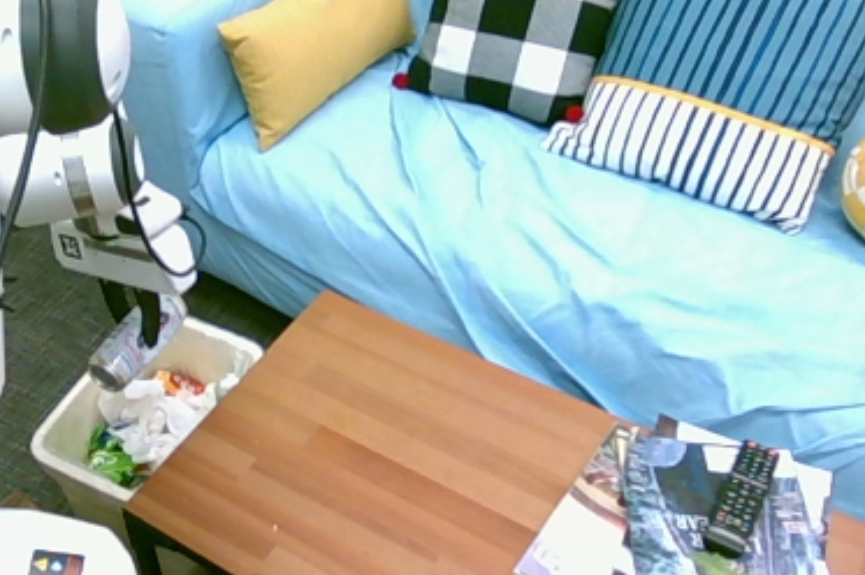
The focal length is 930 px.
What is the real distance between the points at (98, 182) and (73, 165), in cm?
2.8
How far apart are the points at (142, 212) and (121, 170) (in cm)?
11.1
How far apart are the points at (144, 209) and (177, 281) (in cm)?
8.8
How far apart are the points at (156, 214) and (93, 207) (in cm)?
10.2
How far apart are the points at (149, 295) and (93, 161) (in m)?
0.24
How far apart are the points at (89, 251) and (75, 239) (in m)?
0.02
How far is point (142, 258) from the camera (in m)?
1.06
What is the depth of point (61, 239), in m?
1.12
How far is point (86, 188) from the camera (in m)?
0.91
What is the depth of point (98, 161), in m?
0.91
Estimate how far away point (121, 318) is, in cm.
115.7
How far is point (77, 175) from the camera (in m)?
0.90
